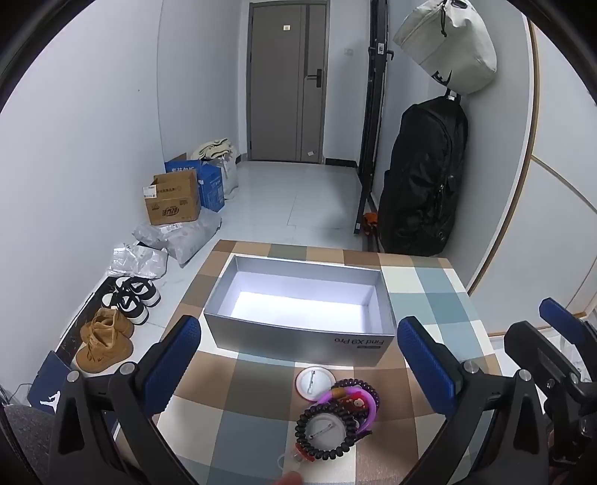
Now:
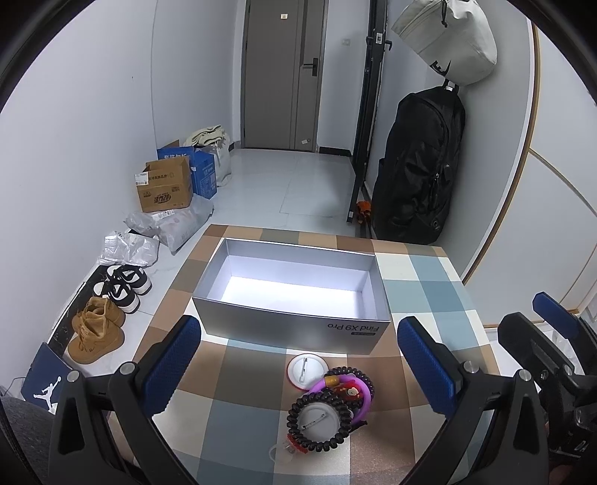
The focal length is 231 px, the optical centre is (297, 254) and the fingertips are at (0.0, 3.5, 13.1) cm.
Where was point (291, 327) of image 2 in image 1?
[299, 341]
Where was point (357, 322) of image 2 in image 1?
[363, 336]
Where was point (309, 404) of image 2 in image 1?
[316, 415]
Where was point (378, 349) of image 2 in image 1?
[384, 361]
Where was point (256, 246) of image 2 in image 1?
[265, 262]
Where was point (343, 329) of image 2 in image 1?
[350, 343]
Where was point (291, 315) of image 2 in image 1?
[299, 331]
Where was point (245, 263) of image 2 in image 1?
[254, 279]
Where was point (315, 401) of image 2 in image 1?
[322, 412]
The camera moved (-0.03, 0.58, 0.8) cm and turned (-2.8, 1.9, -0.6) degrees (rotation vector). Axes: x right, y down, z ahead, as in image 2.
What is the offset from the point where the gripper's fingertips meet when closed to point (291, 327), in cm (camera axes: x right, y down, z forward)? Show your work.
Same point in image 1: (299, 341)
Lens distortion: small
With the camera's turn undone = (299, 341) rotated by (2.8, -1.9, 0.6) degrees = (291, 328)
Parallax in y = 328 - 327 = 1 px, too small to triangulate
Estimated depth ≈ 19.8 cm
Right of the camera ≈ -0.5 cm
Down from the camera ≈ 6.5 cm
From the fingertips = (right, down, depth) - fingertips = (-0.5, 6.5, 19.8) - (0.0, 3.5, 13.1) = (-0.5, 3.0, 6.7) cm
If I closed now, would that point be between the fingertips? no
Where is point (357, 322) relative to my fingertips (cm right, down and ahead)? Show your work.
Same point in image 1: (363, 336)
Lens distortion: small
With the camera's turn undone = (363, 336) rotated by (2.8, -1.9, 0.6) degrees = (353, 323)
Parallax in x = 353 - 357 = -4 px, too small to triangulate
Estimated depth ≈ 18.5 cm
Right of the camera ≈ 5.1 cm
Down from the camera ≈ 5.7 cm
From the fingertips = (right, down, depth) - fingertips = (5.1, 5.7, 18.5) - (0.0, 3.5, 13.1) = (5.1, 2.2, 5.4) cm
If I closed now, would that point be between the fingertips? no
